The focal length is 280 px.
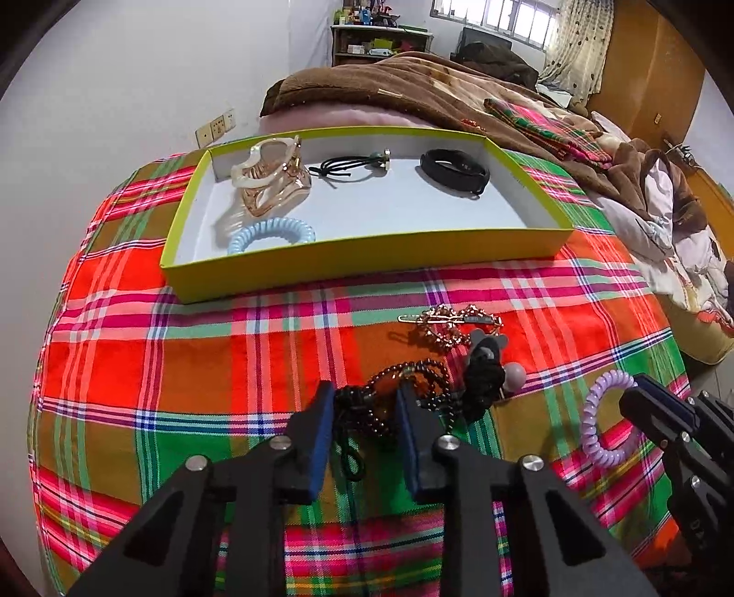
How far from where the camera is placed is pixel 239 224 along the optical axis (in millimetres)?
181

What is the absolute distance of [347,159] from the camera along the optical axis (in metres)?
0.231

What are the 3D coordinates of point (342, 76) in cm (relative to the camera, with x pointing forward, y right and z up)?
(36.1, -3.4, 41.9)

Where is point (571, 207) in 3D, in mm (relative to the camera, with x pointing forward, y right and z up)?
(243, 243, 126)

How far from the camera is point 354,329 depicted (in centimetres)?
14.3

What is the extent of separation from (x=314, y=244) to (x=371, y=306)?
0.148 feet

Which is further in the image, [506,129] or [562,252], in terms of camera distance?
[506,129]

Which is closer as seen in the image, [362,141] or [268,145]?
[268,145]

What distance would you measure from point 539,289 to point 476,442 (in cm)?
11.8

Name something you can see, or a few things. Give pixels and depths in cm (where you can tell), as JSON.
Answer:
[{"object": "hair clip", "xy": [450, 322], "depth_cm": 14.7}, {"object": "black band", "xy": [453, 172]}, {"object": "yellow-green box", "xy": [367, 267], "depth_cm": 15.4}, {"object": "pink ball", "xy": [514, 377], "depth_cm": 12.1}, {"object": "blue coil tie", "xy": [271, 234]}, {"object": "black bead bracelet", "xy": [412, 372]}]

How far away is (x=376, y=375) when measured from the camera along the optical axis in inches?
4.97

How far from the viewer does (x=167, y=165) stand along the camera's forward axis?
23.4cm

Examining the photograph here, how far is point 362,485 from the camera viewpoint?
0.105 metres

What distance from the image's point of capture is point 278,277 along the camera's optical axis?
0.145 metres

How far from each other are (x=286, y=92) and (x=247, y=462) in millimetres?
517

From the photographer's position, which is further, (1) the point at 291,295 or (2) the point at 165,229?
(2) the point at 165,229

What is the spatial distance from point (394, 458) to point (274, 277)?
107mm

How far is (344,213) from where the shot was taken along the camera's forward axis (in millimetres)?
190
